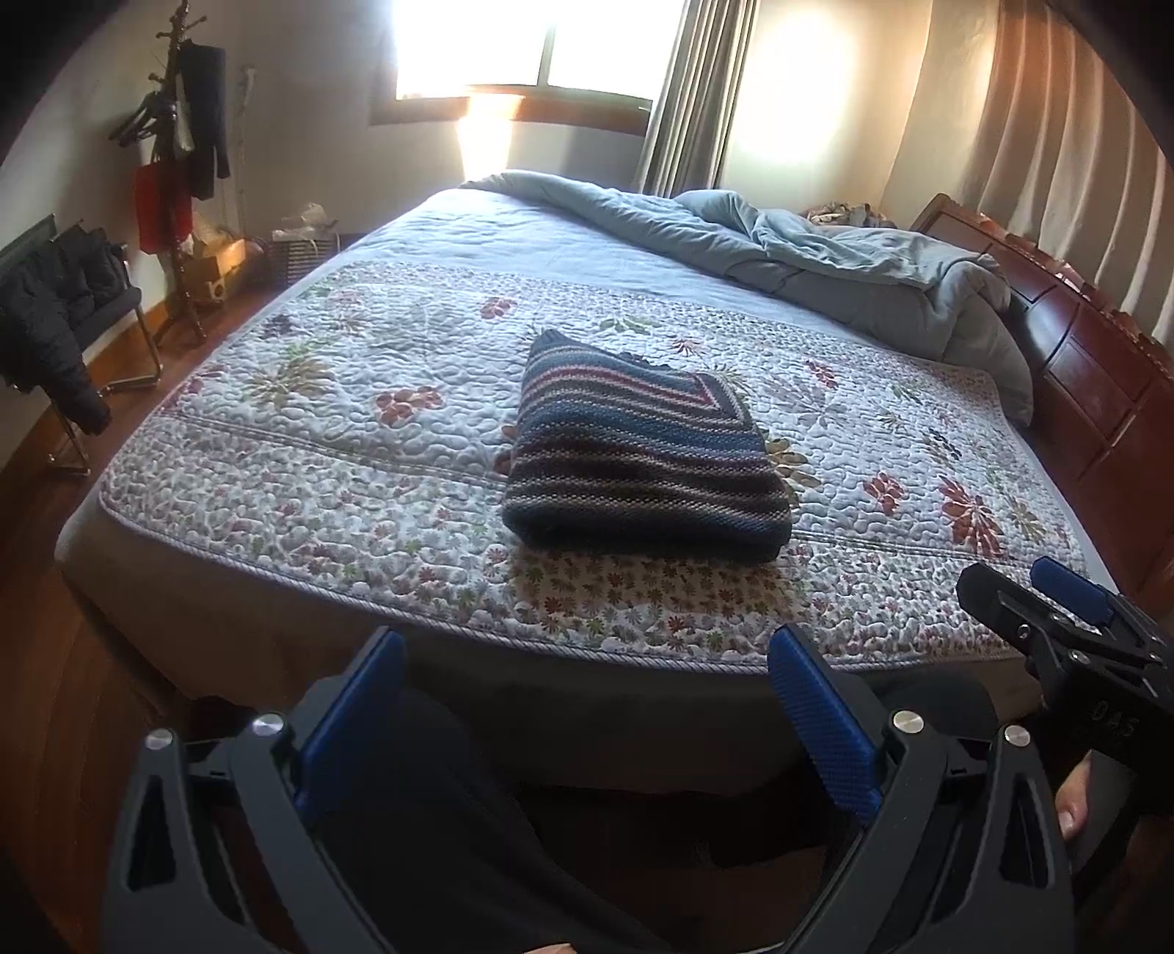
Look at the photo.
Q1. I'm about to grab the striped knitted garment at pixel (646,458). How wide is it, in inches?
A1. Probably around 9.6 in.

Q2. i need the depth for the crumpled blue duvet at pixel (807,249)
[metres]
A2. I'd estimate 0.999 m.

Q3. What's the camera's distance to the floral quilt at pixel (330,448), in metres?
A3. Around 0.405 m.

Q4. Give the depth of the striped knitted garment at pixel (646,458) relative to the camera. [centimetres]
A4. It's 37.8 cm away.

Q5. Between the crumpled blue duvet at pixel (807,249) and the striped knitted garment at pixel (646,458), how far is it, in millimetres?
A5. roughly 1063 mm

